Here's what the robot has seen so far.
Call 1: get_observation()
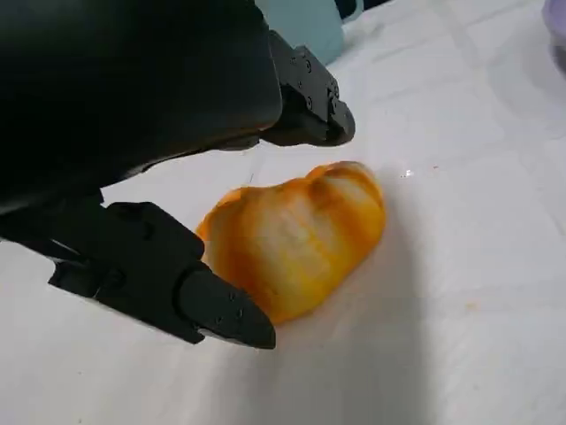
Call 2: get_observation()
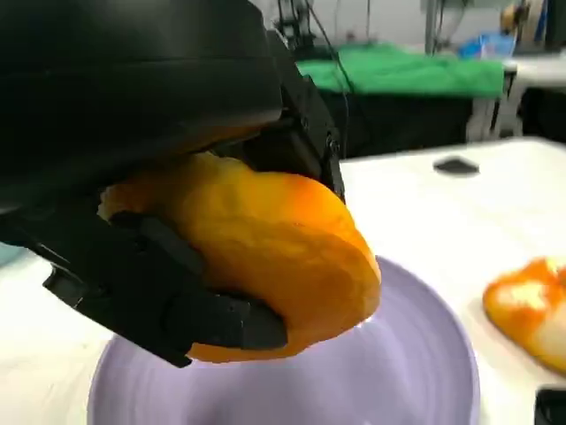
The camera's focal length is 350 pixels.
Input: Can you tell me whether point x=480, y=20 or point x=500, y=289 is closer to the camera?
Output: point x=500, y=289
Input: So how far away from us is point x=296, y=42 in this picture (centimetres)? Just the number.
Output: 112.5
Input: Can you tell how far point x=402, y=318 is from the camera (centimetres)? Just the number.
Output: 22.5
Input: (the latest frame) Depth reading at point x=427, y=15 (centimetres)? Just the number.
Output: 115.1
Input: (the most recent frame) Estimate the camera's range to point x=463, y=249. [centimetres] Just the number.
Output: 31.0
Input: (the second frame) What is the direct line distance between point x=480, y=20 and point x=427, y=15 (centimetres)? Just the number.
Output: 71.3
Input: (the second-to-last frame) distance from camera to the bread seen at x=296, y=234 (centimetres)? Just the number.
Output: 14.8
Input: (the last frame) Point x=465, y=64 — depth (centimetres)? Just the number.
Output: 72.2
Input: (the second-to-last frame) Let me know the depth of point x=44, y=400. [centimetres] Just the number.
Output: 20.9
